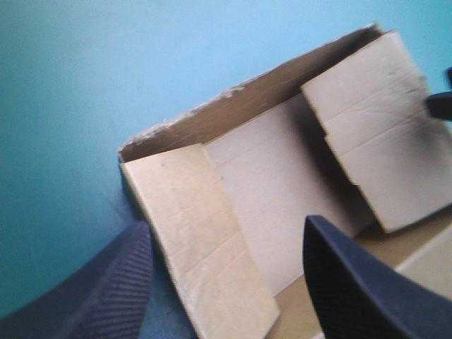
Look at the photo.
- Along the approach vector, what's the offset from the TCP to the box seen at (x=227, y=178)? Report lengths in centimeters. Answer in JSON.
- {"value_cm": 24.2}
